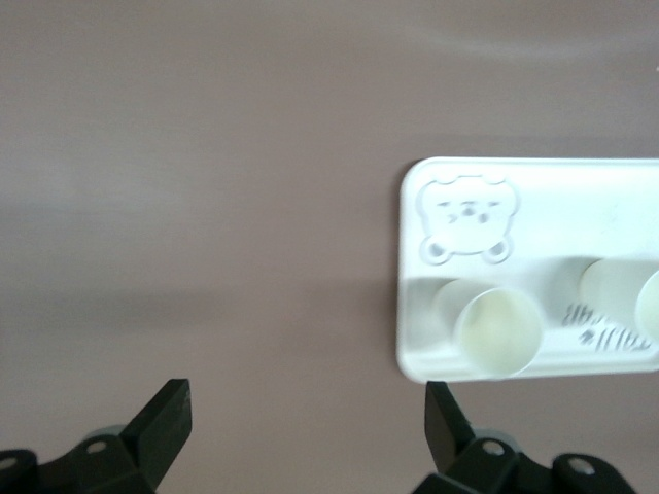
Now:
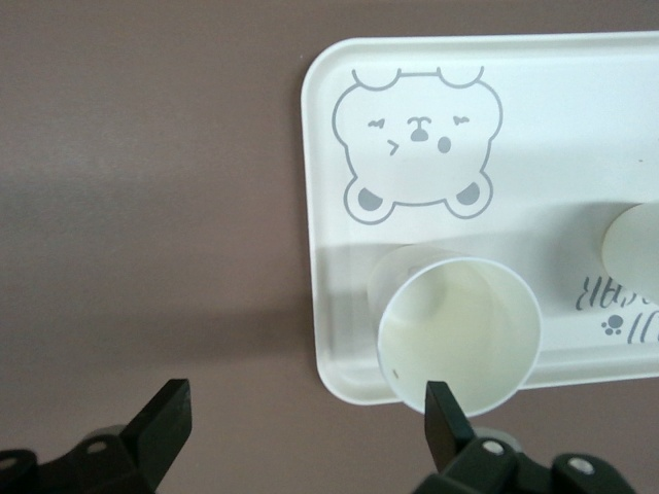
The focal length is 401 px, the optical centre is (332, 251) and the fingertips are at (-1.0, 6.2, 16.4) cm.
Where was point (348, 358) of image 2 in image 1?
[418, 351]
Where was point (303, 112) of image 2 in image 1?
[402, 197]
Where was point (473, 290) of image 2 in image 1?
[500, 311]
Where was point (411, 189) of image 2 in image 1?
[462, 245]
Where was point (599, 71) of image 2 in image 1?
[576, 179]
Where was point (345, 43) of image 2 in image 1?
[430, 160]
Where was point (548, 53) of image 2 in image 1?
[546, 167]
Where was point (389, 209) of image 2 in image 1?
[448, 256]
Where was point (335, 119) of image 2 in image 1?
[417, 200]
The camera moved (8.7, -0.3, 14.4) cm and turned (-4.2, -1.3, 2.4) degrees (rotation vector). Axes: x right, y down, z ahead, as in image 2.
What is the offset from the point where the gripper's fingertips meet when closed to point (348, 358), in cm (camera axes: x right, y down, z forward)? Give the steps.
Same point in image 1: (418, 351)
Lens distortion: small
Without the rotation = (418, 351) rotated by (4.2, 1.3, -2.4) degrees = (430, 317)
Shift in x = 430 - 348 = 82 px
Pixels from centre = 430 - 332 = 98 px
Depth = (focal length * move right - pixels from centre * move ahead) / shift = (401 * 8.7 - 98 * 14.4) / 82 = (3488.7 - 1411.2) / 82 = 2077.5 / 82 = 25.3 cm
Right of the camera = (x - centre x) * depth / focal length = (348 - 332) * 25.3 / 401 = 1.0 cm
Down from the camera = (y - centre y) * depth / focal length = (358 - 251) * 25.3 / 401 = 6.8 cm
Offset = (right, down, depth) - fingertips = (1.0, 6.8, 25.3) - (-1.0, 6.2, 16.4) = (2.0, 0.6, 8.9) cm
Is that point where the fingertips would close? no
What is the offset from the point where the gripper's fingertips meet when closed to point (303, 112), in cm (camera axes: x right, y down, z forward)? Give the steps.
Same point in image 1: (402, 197)
Lens distortion: small
Without the rotation = (402, 197) rotated by (4.2, 1.3, -2.4) degrees = (409, 163)
Shift in x = 409 - 303 = 106 px
Pixels from centre = 409 - 332 = 77 px
Depth = (focal length * move right - pixels from centre * move ahead) / shift = (401 * 8.7 - 77 * 14.4) / 106 = (3488.7 - 1108.8) / 106 = 2379.9 / 106 = 22.5 cm
Right of the camera = (x - centre x) * depth / focal length = (303 - 332) * 22.5 / 401 = -1.6 cm
Down from the camera = (y - centre y) * depth / focal length = (112 - 251) * 22.5 / 401 = -7.8 cm
Offset = (right, down, depth) - fingertips = (-1.6, -7.8, 22.5) - (-1.0, 6.2, 16.4) = (-0.6, -14.0, 6.1) cm
Is that point where the fingertips would close? no
